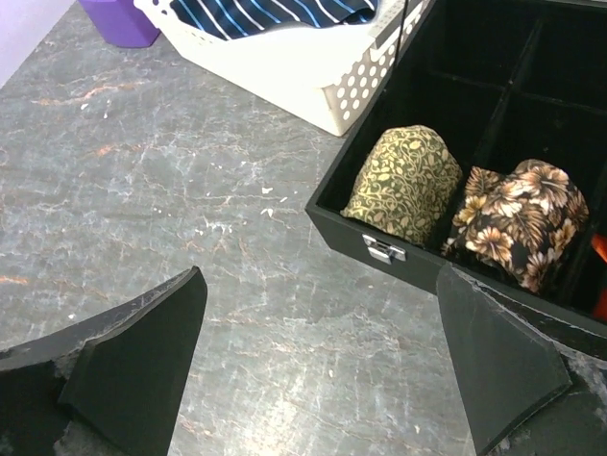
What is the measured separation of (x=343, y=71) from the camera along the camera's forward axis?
0.34 meters

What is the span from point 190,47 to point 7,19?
41.8cm

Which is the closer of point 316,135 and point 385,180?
point 385,180

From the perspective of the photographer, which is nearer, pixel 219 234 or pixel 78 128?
pixel 219 234

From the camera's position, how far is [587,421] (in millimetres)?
63

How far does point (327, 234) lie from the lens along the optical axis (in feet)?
1.07

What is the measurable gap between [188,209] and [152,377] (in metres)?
0.34

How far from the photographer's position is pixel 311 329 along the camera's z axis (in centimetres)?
33.6

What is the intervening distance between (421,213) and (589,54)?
20.7cm

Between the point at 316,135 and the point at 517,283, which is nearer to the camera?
the point at 517,283

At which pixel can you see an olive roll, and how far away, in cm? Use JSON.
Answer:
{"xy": [404, 181], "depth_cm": 26.0}

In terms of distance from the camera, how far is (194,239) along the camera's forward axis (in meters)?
0.41

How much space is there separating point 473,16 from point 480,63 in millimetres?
40

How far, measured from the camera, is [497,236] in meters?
0.23

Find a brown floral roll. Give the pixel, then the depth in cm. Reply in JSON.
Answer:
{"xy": [520, 219], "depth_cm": 22.7}

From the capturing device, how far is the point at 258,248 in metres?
0.38

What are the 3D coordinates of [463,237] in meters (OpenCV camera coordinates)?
(0.097, 0.005, 0.246)

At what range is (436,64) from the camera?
37.3cm

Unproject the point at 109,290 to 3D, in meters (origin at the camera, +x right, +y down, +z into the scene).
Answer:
(-0.190, 0.061, 0.416)
